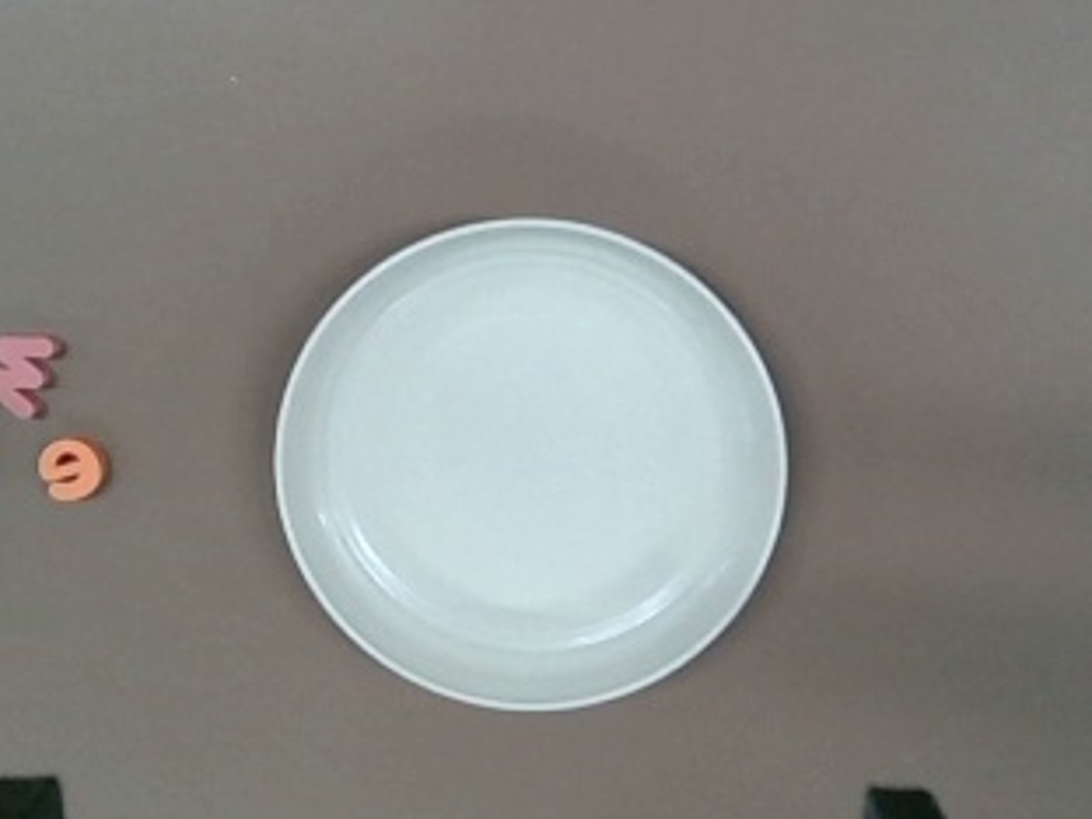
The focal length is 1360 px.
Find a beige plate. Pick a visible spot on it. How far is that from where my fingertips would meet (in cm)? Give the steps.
Where the fingertips would meet: pixel (476, 817), depth ≈ 16.4 cm
Beige plate: pixel (530, 463), depth ≈ 54.6 cm
Ahead = object depth − fingertip depth = 54.6 − 16.4 = 38.2 cm
Right of the fingertips ≈ -0.3 cm
Down from the fingertips ≈ -0.4 cm
Distance = √(ahead² + right² + down²) = √(38.2² + (-0.3)² + (-0.4)²) = 38.2 cm
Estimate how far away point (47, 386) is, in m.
0.554
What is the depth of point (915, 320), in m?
0.534
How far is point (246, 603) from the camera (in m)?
0.569
